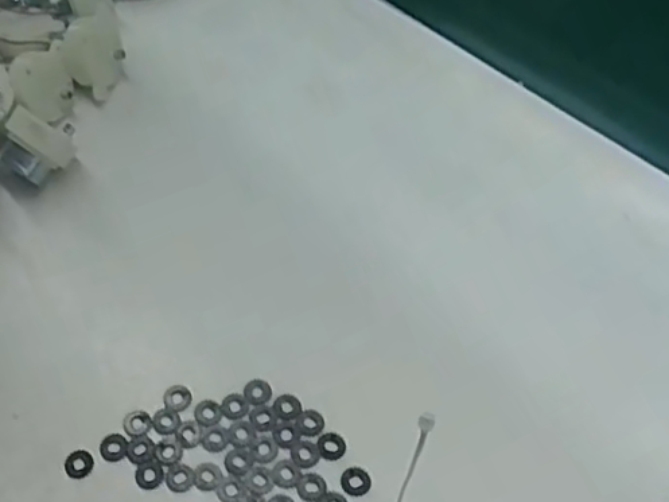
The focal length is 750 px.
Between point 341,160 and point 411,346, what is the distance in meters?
0.099

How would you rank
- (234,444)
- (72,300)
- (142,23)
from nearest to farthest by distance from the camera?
(234,444) → (72,300) → (142,23)

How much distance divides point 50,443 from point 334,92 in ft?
0.695

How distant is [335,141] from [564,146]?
0.330ft

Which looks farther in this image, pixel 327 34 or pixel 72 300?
pixel 327 34

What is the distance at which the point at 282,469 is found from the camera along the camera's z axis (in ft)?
0.885

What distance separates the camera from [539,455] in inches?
11.18

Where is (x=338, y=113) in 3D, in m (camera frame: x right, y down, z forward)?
(0.000, -0.065, 0.370)

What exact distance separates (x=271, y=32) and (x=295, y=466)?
22.6cm

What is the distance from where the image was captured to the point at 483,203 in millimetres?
347

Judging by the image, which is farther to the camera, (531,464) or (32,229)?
(32,229)

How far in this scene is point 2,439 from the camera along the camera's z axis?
0.267m

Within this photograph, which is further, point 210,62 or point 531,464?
point 210,62

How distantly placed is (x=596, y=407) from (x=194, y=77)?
0.241 metres

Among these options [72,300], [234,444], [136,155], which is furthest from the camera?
[136,155]

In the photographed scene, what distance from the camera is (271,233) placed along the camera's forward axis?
33.9 centimetres

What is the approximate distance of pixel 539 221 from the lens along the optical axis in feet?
1.112

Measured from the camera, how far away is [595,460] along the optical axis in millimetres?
286

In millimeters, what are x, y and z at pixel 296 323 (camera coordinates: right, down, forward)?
(-17, 31, 314)

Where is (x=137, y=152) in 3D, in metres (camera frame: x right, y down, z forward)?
(-0.096, -0.047, 0.357)

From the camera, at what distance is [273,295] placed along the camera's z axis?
325mm

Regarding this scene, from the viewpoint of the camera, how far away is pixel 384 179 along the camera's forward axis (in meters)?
0.353

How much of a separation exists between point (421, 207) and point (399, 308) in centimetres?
5.1
